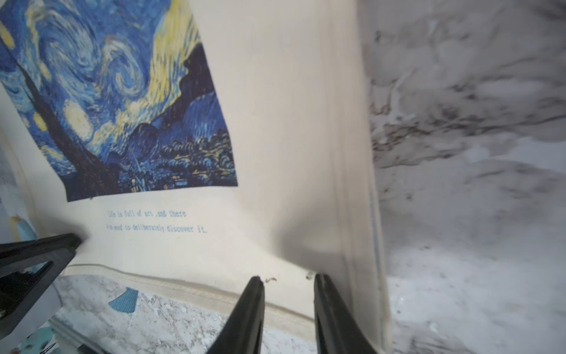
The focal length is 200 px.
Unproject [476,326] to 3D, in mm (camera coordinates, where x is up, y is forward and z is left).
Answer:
(-71, 100, -98)

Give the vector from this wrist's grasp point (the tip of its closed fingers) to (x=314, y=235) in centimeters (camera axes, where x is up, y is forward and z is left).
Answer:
(2.2, 0.7, -1.5)

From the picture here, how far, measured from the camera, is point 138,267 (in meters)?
0.18

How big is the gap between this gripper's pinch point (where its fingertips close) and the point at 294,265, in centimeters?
2.0

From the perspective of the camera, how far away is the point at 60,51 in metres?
0.12

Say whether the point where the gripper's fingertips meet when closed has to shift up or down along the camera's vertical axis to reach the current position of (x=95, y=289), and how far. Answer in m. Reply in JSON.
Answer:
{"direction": "down", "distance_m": 0.118}

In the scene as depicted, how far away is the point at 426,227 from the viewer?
9.8 cm

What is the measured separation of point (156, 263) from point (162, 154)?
98 mm

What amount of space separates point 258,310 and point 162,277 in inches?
5.32

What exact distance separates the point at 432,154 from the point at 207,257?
13.9cm

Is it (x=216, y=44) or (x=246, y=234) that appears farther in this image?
(x=246, y=234)

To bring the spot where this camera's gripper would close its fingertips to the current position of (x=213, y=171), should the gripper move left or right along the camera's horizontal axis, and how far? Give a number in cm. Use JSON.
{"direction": "left", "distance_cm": 3.8}

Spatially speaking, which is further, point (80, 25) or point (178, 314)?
point (178, 314)

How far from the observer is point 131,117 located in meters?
0.12

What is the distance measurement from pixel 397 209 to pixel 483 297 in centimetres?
5.5

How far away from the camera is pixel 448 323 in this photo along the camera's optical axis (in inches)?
4.14

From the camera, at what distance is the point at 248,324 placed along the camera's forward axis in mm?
68

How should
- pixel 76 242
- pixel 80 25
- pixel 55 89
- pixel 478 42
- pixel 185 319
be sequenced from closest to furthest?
pixel 478 42 → pixel 80 25 → pixel 55 89 → pixel 76 242 → pixel 185 319

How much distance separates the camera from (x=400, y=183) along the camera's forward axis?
0.10 meters

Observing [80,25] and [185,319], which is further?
[185,319]

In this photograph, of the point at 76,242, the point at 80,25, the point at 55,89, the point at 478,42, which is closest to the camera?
the point at 478,42

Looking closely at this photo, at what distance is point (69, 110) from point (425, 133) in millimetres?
216

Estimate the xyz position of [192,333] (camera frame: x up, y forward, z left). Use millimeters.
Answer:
(-165, 222, 103)

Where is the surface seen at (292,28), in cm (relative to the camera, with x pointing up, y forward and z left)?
(4.7, 6.8, -0.3)

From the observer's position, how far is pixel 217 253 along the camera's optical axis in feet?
0.42

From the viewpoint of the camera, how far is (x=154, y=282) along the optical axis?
17.9 centimetres

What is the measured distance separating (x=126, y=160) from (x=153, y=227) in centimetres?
4.7
